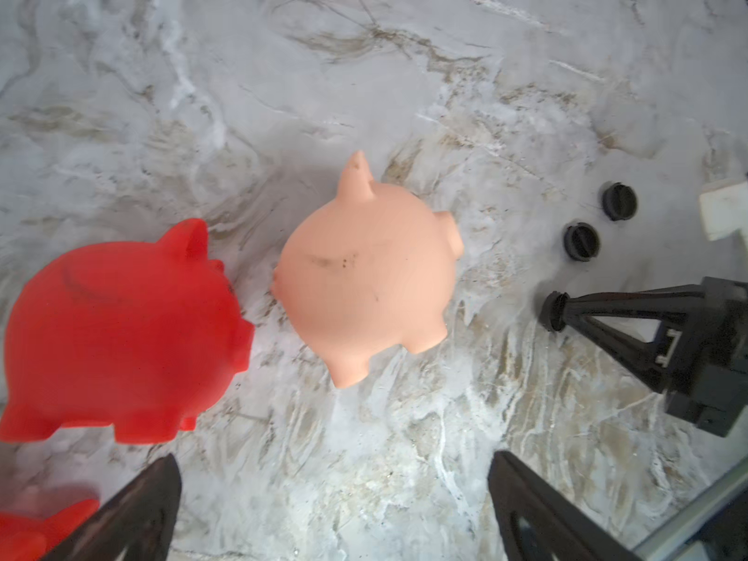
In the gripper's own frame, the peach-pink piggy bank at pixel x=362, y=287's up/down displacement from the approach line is 1.4 cm up.
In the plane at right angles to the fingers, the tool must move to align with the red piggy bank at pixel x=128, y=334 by 9.5 cm to the left and 0.7 cm up.
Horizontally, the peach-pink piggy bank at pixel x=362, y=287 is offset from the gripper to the right.
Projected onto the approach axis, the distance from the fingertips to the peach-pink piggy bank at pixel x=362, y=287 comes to 8.8 cm.
